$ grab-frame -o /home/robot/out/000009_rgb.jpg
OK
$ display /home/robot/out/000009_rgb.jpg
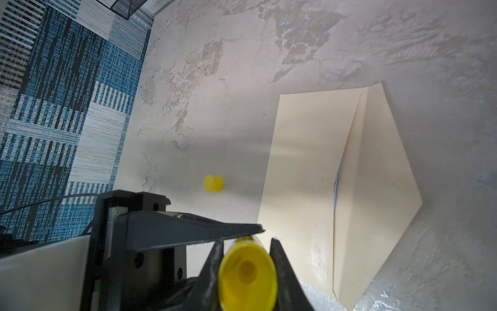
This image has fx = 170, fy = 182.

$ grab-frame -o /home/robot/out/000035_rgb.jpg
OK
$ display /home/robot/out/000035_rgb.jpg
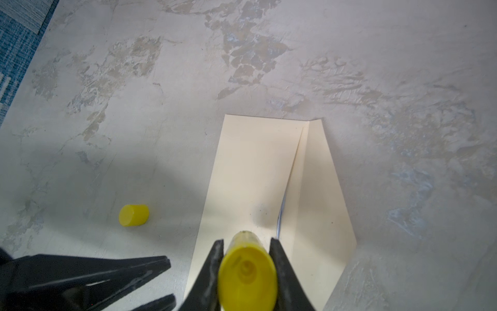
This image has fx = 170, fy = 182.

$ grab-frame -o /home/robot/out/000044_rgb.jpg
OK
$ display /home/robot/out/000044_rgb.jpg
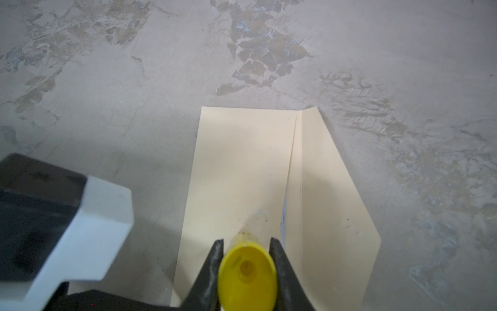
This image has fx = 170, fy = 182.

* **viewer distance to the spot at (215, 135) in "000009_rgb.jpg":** 33.6 centimetres
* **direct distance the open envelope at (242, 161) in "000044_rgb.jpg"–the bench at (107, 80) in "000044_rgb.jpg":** 20.3 centimetres
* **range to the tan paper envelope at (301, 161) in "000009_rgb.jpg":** 22.9 centimetres
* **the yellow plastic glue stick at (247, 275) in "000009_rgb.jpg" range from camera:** 7.2 centimetres
